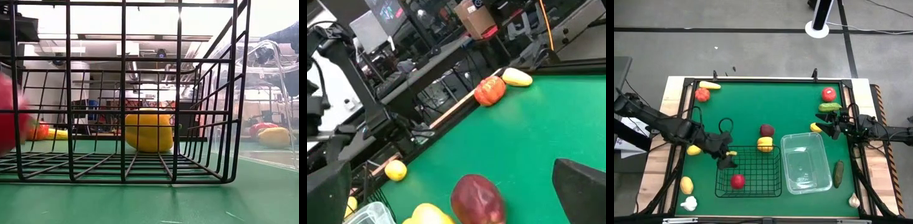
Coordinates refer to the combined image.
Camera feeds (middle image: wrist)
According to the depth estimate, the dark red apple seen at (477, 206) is 32.7 centimeters from the camera.
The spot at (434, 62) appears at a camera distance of 113.3 centimeters.
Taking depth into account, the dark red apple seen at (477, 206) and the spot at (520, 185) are 9.3 centimeters apart.
